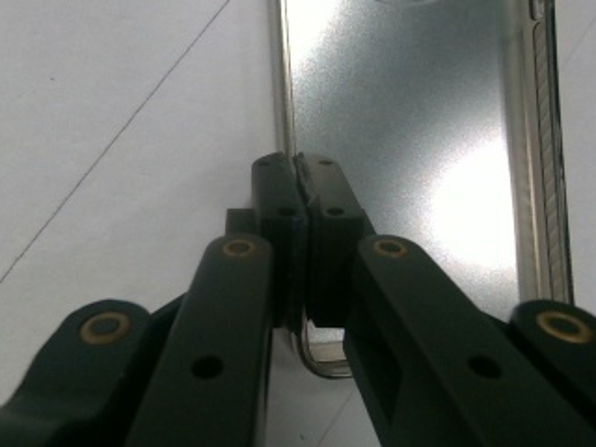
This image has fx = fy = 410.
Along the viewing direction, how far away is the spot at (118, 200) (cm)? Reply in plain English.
Measured from the camera, the spot at (118, 200) is 10.1 centimetres away.

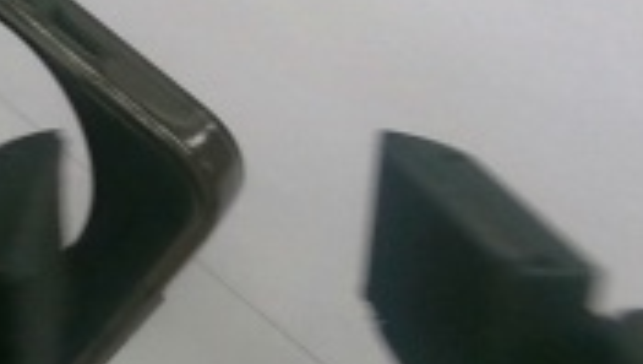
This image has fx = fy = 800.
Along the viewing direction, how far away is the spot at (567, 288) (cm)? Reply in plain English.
Measured from the camera, the spot at (567, 288) is 7.7 centimetres away.

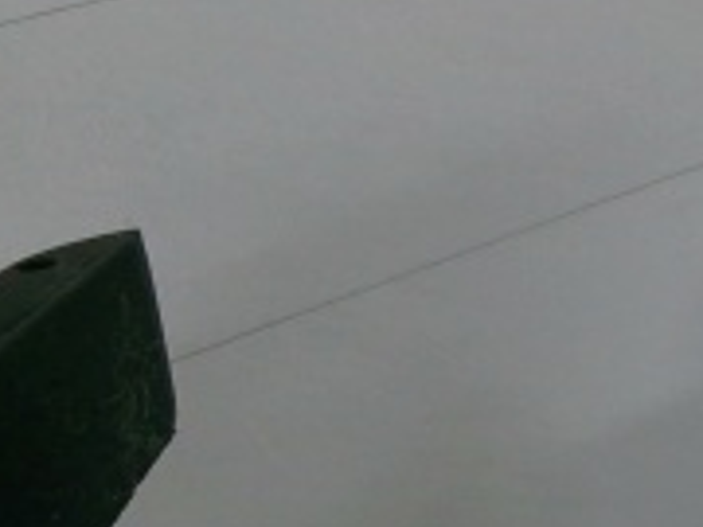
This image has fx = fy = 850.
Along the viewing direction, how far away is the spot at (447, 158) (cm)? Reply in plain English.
Measured from the camera, the spot at (447, 158) is 17.9 centimetres away.

